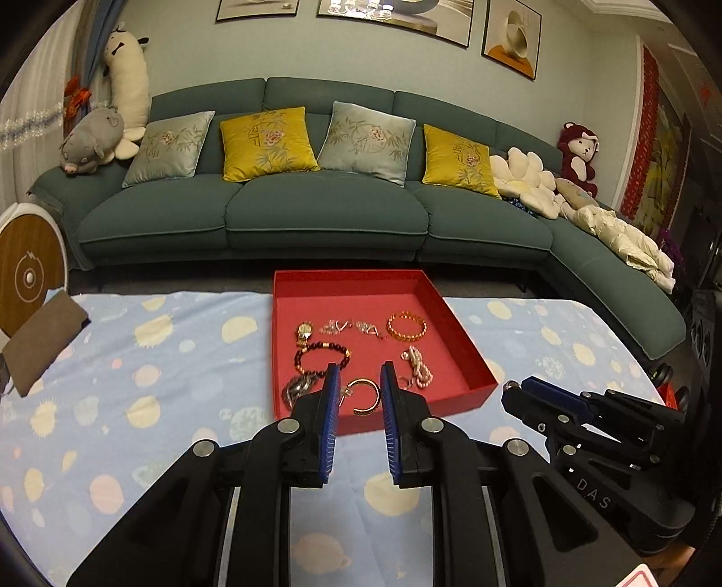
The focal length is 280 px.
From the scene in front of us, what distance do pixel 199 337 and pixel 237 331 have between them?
56 mm

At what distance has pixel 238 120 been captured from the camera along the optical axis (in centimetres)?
101.2

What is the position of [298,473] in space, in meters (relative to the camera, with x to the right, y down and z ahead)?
(-0.016, 0.044, 0.061)

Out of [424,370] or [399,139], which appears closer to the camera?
[424,370]

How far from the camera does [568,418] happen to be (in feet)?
0.36

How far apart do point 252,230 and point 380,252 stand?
0.47 metres

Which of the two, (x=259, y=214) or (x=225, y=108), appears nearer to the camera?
(x=259, y=214)

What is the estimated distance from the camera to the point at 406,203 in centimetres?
97.6

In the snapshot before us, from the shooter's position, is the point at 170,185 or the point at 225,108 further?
the point at 225,108

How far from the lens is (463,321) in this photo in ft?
1.46

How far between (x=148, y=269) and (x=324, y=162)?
3.269 feet

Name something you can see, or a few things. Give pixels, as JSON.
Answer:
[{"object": "gold hoop earring", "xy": [363, 398]}]

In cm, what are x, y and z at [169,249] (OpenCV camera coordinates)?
(-67.4, -19.1, 79.8)

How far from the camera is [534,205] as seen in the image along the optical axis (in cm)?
119.3

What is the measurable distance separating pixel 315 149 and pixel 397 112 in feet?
1.78

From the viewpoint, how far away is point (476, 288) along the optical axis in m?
1.31

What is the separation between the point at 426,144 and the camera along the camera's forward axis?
1.26 m

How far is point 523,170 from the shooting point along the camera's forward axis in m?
1.34
